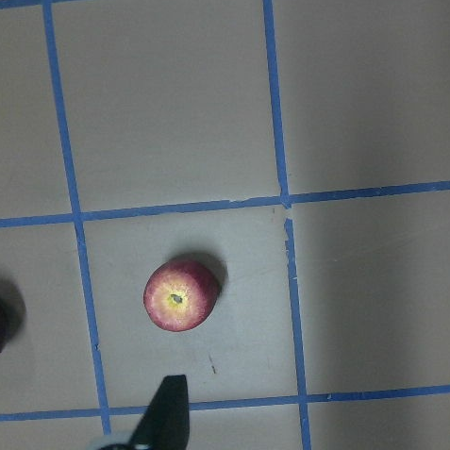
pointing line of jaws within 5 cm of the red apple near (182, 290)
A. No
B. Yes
A. No
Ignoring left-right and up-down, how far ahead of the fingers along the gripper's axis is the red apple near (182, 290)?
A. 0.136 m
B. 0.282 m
B. 0.282 m
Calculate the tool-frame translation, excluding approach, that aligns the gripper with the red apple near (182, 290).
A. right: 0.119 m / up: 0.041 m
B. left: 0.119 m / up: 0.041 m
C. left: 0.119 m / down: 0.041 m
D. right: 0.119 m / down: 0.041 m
C. left: 0.119 m / down: 0.041 m
